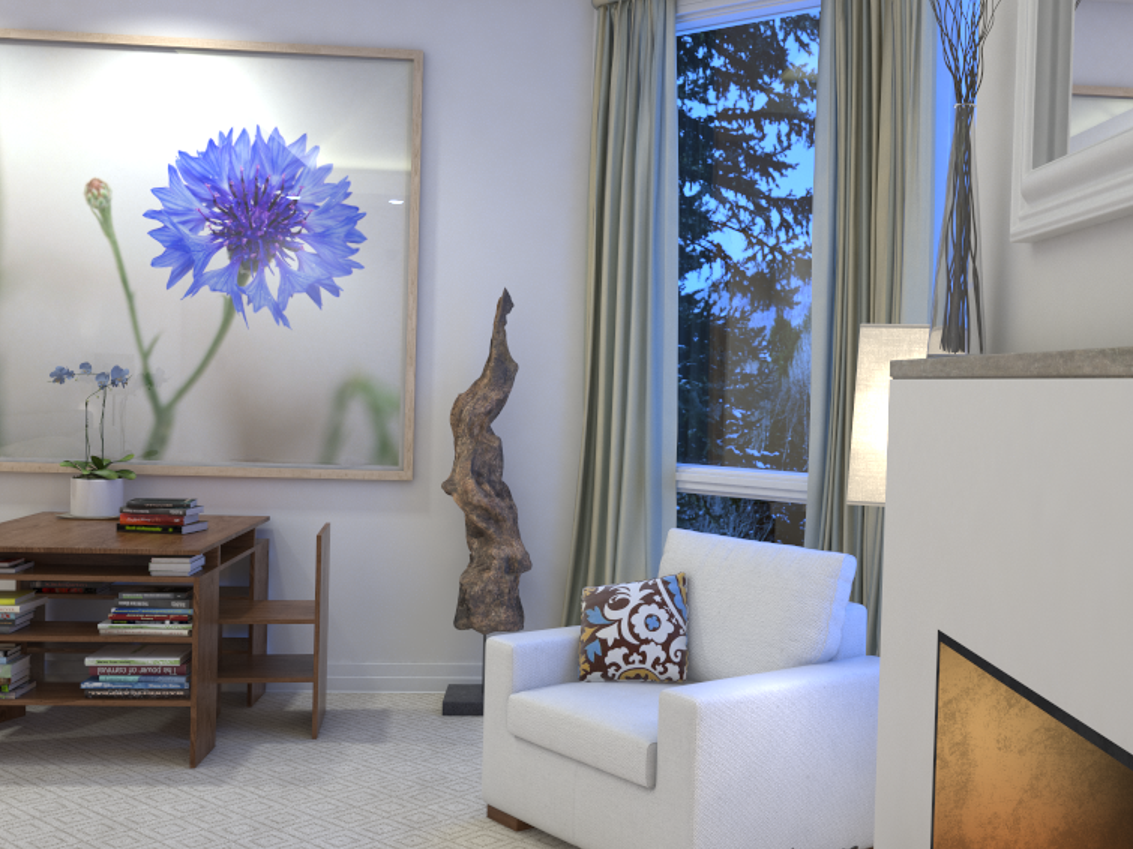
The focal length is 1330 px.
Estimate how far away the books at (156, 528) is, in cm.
401.6
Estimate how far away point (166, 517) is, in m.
3.991
